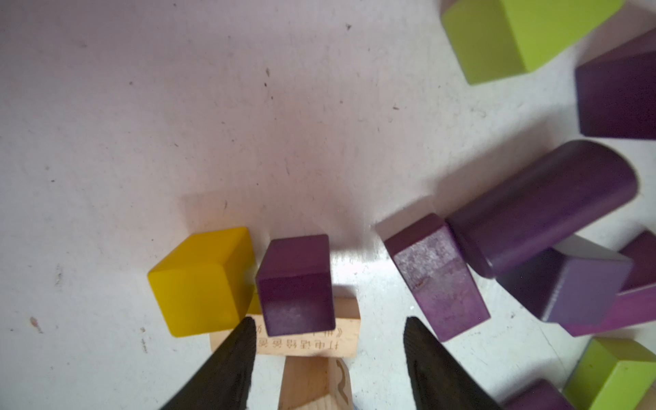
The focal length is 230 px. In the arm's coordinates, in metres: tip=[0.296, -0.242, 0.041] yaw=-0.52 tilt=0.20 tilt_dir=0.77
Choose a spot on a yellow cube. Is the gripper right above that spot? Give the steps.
Yellow cube: pixel (202, 280)
Where the gripper would land: (329, 331)
Gap right in the picture ≈ -0.048 m
Gap up in the picture ≈ 0.025 m
Picture right, in the arm's axes = (cos(yaw), sin(yaw)) = (cos(-0.52), sin(-0.52)) = (0.868, -0.497)
Picture up, in the arm's axes = (-sin(yaw), cos(yaw)) = (0.497, 0.868)
Move = gap right × picture right + gap up × picture up = -0.048 × (0.868, -0.497) + 0.025 × (0.497, 0.868) = (-0.029, 0.046) m
Target = tip + move = (0.296, -0.242) + (-0.029, 0.046) = (0.267, -0.196) m
Length of the move = √((-0.029)² + 0.046²) = 0.054 m
Lined up (within 0.02 m)? 0.054 ≥ 0.02, so no
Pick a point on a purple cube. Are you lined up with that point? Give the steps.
Purple cube: pixel (295, 284)
Where the gripper would land: (329, 331)
Gap right in the picture ≈ -0.014 m
Gap up in the picture ≈ 0.022 m
Picture right, in the arm's axes = (cos(yaw), sin(yaw)) = (cos(-0.52), sin(-0.52)) = (0.868, -0.497)
Picture up, in the arm's axes = (-sin(yaw), cos(yaw)) = (0.497, 0.868)
Move = gap right × picture right + gap up × picture up = -0.014 × (0.868, -0.497) + 0.022 × (0.497, 0.868) = (-0.001, 0.026) m
Target = tip + move = (0.296, -0.242) + (-0.001, 0.026) = (0.295, -0.216) m
Length of the move = √((-0.001)² + 0.026²) = 0.026 m
Lined up (within 0.02 m)? 0.026 ≥ 0.02, so no
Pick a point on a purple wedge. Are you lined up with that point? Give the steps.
Purple wedge: pixel (436, 277)
Where the gripper would land: (329, 331)
Gap right in the picture ≈ 0.050 m
Gap up in the picture ≈ 0.015 m
Picture right, in the arm's axes = (cos(yaw), sin(yaw)) = (cos(-0.52), sin(-0.52)) = (0.868, -0.497)
Picture up, in the arm's axes = (-sin(yaw), cos(yaw)) = (0.497, 0.868)
Move = gap right × picture right + gap up × picture up = 0.050 × (0.868, -0.497) + 0.015 × (0.497, 0.868) = (0.051, -0.012) m
Target = tip + move = (0.296, -0.242) + (0.051, -0.012) = (0.347, -0.254) m
Length of the move = √(0.051² + (-0.012)²) = 0.052 m
Lined up (within 0.02 m)? 0.052 ≥ 0.02, so no
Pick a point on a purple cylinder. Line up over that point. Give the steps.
Purple cylinder: pixel (543, 202)
Where the gripper would land: (329, 331)
Gap right in the picture ≈ 0.080 m
Gap up in the picture ≈ 0.051 m
Picture right, in the arm's axes = (cos(yaw), sin(yaw)) = (cos(-0.52), sin(-0.52)) = (0.868, -0.497)
Picture up, in the arm's axes = (-sin(yaw), cos(yaw)) = (0.497, 0.868)
Move = gap right × picture right + gap up × picture up = 0.080 × (0.868, -0.497) + 0.051 × (0.497, 0.868) = (0.095, 0.005) m
Target = tip + move = (0.296, -0.242) + (0.095, 0.005) = (0.391, -0.237) m
Length of the move = √(0.095² + 0.005²) = 0.095 m
Lined up already (within 0.02 m)? 0.095 ≥ 0.02, so no
